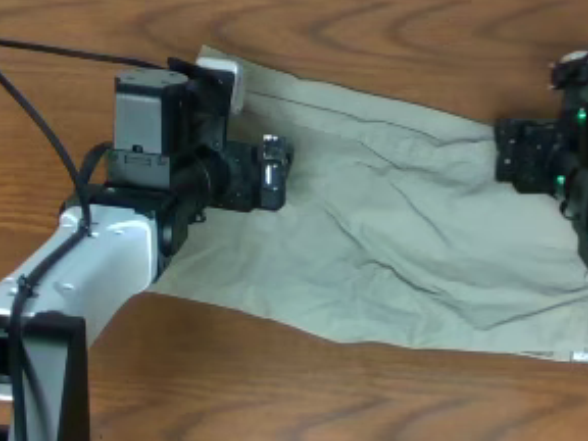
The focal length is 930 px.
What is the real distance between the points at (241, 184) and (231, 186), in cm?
1.1
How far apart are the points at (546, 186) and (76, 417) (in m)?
0.536
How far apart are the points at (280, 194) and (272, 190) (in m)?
0.009
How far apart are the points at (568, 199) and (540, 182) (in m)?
0.048
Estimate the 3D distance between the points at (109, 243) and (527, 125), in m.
0.425
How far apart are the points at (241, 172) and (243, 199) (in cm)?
2.4
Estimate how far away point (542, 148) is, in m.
0.859
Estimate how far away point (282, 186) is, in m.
0.841
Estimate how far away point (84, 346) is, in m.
0.498
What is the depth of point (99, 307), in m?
0.579
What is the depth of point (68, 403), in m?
0.482
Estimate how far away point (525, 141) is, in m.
0.853
